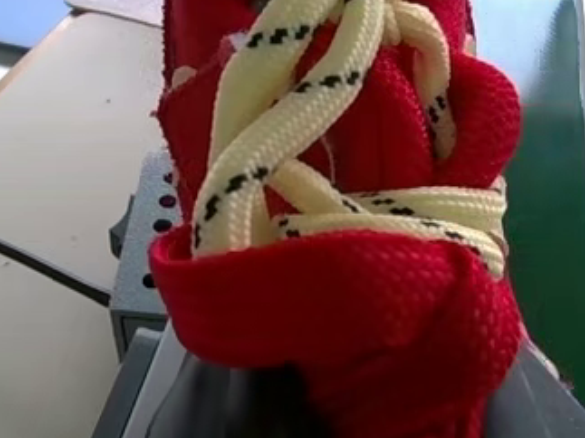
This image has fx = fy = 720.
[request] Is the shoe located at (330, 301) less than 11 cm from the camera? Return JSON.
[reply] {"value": true}
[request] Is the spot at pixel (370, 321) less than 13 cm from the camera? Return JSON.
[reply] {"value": true}
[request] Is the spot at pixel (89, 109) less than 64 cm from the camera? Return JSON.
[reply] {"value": true}
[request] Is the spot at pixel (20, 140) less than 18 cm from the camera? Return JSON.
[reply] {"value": false}
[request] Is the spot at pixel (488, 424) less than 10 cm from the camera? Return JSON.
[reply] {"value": true}
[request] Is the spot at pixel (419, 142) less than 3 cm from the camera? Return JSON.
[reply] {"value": false}
